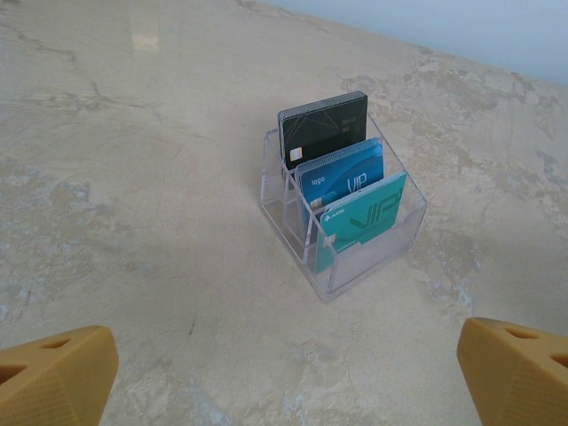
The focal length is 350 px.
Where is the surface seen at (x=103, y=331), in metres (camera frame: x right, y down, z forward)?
(-0.046, 0.031, 0.089)

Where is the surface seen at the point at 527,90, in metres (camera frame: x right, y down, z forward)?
(0.389, -0.190, 0.538)

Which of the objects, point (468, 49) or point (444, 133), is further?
point (468, 49)

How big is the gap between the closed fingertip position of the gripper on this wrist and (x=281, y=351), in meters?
0.151

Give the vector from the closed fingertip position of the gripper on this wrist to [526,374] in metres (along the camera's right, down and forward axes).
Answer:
(0.049, -0.001, -0.025)

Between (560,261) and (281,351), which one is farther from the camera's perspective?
(560,261)

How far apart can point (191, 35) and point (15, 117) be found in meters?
0.204

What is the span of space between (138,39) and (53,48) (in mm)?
80

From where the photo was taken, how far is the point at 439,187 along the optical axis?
14.22 inches

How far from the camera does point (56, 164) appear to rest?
0.862 ft

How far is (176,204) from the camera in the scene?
0.888 feet

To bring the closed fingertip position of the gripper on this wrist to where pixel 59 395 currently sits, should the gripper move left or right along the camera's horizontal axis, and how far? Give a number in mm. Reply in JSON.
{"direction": "left", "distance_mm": 48}

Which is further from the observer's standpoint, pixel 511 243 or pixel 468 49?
pixel 468 49

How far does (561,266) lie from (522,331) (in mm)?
348

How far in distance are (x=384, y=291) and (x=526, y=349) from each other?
0.211m

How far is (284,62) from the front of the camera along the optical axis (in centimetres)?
41.0

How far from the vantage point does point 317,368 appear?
0.761 ft

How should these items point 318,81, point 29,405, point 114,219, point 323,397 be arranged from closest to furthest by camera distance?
point 29,405
point 323,397
point 114,219
point 318,81

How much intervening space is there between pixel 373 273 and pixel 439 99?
29.5 centimetres

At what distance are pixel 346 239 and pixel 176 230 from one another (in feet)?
0.422

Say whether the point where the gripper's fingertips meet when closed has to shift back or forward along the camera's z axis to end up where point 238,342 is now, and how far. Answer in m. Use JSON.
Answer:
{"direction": "forward", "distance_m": 0.134}

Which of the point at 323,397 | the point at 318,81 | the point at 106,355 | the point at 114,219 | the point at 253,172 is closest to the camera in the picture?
the point at 106,355

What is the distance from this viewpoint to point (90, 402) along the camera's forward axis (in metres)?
0.083

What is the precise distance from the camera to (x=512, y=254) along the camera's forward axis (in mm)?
337

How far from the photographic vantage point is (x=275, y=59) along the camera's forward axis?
0.409 metres

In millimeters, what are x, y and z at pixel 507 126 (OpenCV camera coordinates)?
(307, -114, 463)

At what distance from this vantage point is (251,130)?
0.336 metres
